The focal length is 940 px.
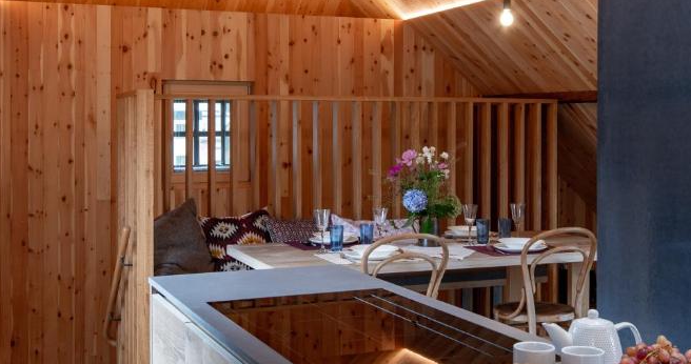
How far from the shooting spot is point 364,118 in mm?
7222

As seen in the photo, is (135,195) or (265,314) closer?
(265,314)

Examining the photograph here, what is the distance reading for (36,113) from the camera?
20.9 ft

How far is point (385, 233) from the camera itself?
16.9 feet

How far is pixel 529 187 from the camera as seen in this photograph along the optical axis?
714cm

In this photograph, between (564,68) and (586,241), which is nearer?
(586,241)

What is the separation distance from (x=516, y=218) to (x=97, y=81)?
3.13 m

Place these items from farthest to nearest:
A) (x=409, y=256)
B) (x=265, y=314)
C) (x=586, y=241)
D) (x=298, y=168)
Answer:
(x=298, y=168)
(x=586, y=241)
(x=409, y=256)
(x=265, y=314)

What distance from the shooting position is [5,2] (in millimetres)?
6303

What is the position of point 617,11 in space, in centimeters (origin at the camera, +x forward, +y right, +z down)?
(252, 73, -46)

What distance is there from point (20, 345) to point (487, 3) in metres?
3.86

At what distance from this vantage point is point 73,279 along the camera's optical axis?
6475 millimetres

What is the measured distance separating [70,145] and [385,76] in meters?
2.43

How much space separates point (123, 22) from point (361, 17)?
6.19 feet

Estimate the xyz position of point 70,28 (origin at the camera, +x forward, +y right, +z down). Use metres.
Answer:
(6.44, -1.88, -1.05)

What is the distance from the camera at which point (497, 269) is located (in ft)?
15.6

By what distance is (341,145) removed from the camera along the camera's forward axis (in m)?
7.15

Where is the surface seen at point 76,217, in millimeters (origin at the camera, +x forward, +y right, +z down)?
(6465, -1840, 241)

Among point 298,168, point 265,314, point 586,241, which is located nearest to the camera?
point 265,314

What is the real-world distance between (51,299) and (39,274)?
190 millimetres

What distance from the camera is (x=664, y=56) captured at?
2374mm

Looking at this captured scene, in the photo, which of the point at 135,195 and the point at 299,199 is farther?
the point at 299,199

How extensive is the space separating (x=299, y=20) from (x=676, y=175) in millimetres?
4997
